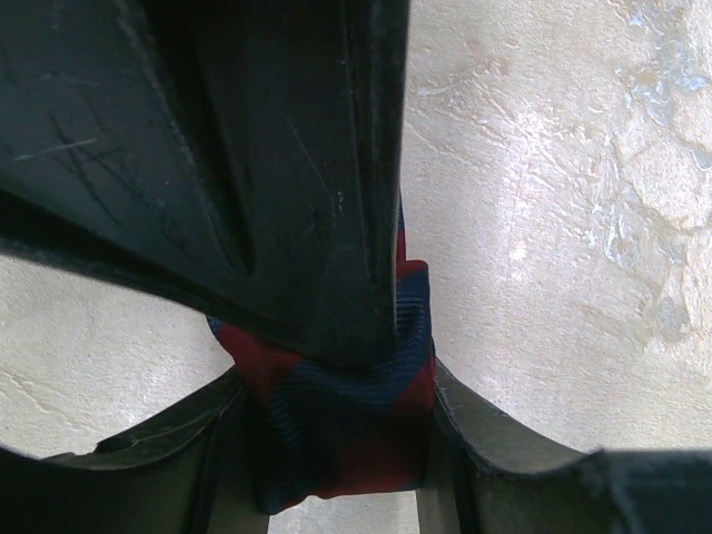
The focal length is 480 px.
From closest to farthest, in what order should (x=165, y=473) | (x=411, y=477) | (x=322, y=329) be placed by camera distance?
(x=165, y=473), (x=322, y=329), (x=411, y=477)

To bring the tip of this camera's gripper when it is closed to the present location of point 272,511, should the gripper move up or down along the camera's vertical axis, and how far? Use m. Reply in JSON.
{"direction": "down", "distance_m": 0.032}

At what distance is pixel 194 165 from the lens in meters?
0.06

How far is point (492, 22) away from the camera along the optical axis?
15.0 cm

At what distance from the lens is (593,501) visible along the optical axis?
0.104 ft

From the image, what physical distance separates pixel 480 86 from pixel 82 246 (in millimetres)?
127

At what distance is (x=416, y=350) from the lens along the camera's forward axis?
10.3 cm

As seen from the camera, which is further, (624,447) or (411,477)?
(624,447)

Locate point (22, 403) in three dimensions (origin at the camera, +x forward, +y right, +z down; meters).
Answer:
(0.155, -0.106, 0.043)

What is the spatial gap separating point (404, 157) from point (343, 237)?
85 millimetres

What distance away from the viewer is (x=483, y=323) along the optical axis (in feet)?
0.52

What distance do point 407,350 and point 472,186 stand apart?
0.07m

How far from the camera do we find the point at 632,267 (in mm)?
158

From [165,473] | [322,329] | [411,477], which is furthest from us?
[411,477]

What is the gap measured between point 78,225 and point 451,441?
0.209 ft

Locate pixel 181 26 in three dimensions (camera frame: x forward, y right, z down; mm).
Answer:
(54, -19, -27)

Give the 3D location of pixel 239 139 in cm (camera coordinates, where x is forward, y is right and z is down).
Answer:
(6.4, -1.5, -1.7)

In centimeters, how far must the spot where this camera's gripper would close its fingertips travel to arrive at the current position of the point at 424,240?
4.2

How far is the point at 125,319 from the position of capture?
0.15 metres

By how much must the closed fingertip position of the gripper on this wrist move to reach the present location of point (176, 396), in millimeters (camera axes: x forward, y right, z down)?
(8, -56, 17)

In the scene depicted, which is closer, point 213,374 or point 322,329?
point 322,329

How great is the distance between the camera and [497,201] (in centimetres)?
15.5

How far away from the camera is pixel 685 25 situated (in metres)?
0.15

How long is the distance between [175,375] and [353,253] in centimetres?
10.5

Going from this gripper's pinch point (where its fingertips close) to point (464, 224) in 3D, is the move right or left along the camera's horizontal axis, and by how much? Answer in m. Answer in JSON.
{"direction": "right", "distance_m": 0.038}

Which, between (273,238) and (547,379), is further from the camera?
(547,379)
